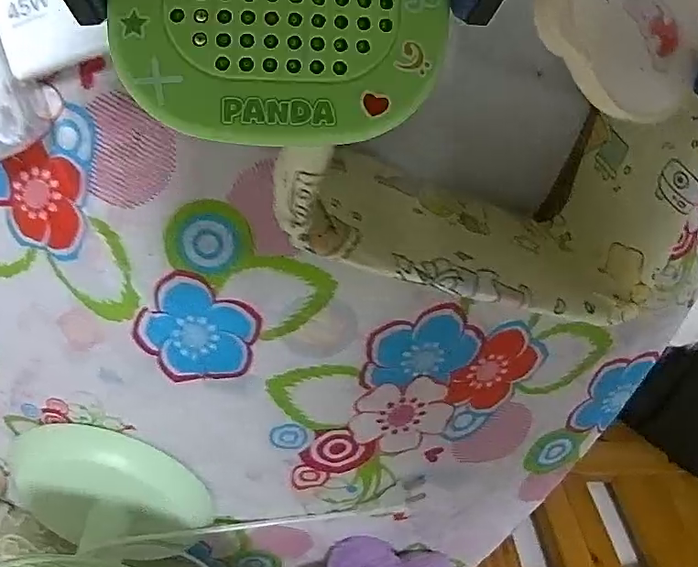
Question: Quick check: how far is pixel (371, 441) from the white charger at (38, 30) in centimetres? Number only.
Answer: 33.5

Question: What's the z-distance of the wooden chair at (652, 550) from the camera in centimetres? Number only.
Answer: 64.2

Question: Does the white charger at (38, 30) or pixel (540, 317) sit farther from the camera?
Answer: pixel (540, 317)

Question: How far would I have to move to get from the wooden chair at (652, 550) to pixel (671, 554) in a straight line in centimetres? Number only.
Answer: 3.5

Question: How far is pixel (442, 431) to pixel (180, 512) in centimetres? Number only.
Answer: 20.7

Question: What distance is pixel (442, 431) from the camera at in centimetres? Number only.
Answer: 39.7

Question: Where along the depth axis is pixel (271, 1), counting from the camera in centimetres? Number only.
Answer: 10.2

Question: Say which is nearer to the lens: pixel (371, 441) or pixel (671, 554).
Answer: pixel (371, 441)

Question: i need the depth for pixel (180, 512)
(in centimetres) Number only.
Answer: 40.6

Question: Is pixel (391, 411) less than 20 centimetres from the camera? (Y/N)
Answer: N.

